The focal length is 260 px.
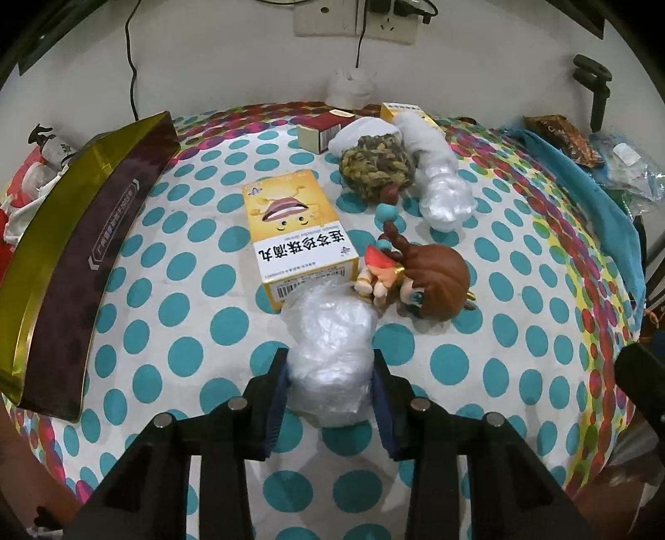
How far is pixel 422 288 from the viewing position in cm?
11.4

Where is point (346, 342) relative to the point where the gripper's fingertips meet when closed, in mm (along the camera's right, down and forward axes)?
(8, -11, -22)

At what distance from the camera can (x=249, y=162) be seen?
224 millimetres

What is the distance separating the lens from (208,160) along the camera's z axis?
0.231 m

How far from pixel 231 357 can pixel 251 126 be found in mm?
286

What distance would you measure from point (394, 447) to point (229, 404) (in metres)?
0.055

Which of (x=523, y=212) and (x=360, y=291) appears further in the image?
(x=523, y=212)

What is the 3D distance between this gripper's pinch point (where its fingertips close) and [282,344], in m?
0.025

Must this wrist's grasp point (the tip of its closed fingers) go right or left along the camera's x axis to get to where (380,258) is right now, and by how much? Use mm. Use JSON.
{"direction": "right", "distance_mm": 26}

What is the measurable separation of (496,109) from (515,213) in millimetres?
275

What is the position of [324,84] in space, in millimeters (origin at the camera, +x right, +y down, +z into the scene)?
(-5, -308, 299)

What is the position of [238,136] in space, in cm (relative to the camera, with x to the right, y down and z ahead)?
(-10.9, -18.2, 25.8)

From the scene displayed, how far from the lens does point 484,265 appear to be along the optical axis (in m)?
0.165

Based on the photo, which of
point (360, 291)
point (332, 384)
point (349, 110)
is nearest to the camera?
point (332, 384)

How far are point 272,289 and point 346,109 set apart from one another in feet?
1.014

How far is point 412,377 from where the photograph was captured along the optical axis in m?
0.126

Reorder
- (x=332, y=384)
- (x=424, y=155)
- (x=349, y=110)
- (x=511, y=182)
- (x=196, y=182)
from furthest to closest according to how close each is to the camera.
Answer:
1. (x=349, y=110)
2. (x=511, y=182)
3. (x=196, y=182)
4. (x=424, y=155)
5. (x=332, y=384)

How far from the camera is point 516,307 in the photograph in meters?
0.147

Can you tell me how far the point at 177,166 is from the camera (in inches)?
9.01

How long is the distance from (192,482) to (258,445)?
83 millimetres

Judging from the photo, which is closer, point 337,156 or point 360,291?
point 360,291

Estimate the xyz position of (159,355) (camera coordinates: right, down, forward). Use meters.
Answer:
(-0.103, 0.042, 0.127)

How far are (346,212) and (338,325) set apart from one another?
0.105m

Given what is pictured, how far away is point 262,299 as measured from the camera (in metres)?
0.148

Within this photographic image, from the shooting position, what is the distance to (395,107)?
248mm

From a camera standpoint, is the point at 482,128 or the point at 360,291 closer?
the point at 360,291

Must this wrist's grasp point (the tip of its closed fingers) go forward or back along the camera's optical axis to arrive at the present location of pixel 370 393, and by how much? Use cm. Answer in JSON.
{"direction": "back", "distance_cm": 2.5}
